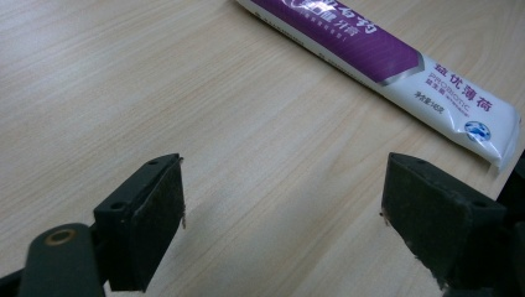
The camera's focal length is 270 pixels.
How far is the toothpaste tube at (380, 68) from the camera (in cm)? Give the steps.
Actual span ≈ 3.0 cm
Edges: (369, 87), (398, 40)
Apparent span = sqrt((398 - 369)^2 + (87 - 40)^2) = 55 px
Depth = focal length * actual span / apparent span = 270 * 3.0 / 55 = 14.7 cm
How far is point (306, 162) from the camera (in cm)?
13.5
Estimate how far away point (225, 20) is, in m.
0.180
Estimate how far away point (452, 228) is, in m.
0.063
